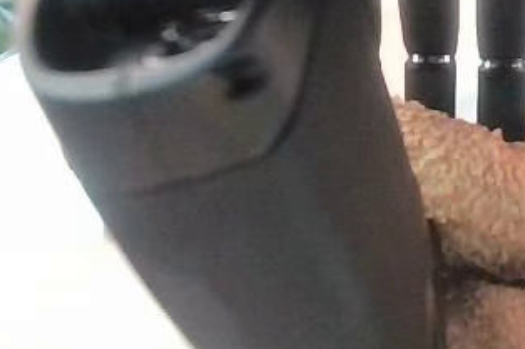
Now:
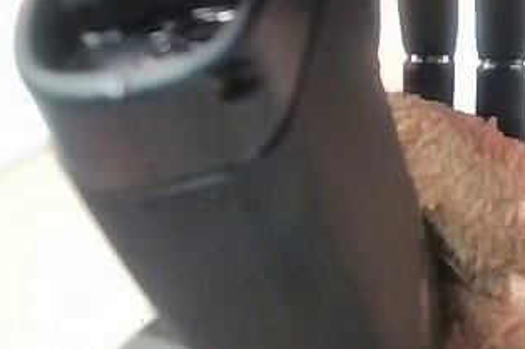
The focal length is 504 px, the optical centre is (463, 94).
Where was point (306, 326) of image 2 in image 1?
on the gripper
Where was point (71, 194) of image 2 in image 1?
hidden
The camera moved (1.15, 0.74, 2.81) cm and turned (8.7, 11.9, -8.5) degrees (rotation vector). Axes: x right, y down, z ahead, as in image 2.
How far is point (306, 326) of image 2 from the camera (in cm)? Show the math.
Same point in image 1: it moves with the camera, so can't triangulate
Depth by eye: about 6.7 cm
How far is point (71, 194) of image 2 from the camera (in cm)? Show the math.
Same point in image 1: hidden, so can't triangulate
Depth by eye: about 20.8 cm
